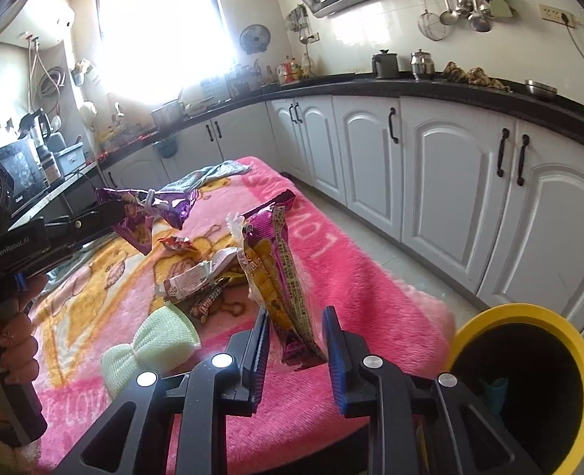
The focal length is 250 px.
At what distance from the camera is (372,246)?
115.6 cm

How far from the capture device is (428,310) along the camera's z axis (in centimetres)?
22.6

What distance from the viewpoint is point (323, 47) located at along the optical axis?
1.552 meters

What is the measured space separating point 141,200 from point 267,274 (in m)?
0.126

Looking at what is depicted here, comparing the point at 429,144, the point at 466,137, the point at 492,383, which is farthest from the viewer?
the point at 429,144

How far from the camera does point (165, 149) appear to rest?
1.444 metres

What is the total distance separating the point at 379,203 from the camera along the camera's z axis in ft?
3.383

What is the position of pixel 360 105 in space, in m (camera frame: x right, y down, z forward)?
(0.258, -0.512, 0.847)

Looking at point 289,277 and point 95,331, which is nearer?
point 289,277

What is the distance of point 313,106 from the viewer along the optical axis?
1.160 metres

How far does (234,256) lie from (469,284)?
797 mm

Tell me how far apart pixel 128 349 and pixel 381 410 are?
26.8 centimetres

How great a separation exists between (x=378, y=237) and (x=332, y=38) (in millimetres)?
1514

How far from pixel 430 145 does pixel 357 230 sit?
0.683 m

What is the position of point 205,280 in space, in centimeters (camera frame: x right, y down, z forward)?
(-10.5, 5.1, 28.9)

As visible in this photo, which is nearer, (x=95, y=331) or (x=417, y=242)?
(x=95, y=331)

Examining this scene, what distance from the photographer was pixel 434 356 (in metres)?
0.182

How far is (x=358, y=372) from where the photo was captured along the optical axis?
0.239 ft

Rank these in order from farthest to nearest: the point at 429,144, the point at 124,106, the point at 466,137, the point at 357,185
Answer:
the point at 124,106 → the point at 357,185 → the point at 429,144 → the point at 466,137

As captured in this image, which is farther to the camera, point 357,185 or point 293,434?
point 357,185

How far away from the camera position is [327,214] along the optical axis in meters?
1.464

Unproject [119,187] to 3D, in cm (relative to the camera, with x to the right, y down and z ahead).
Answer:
(-121.6, -36.6, 144.4)

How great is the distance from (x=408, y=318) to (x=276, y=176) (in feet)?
1.470
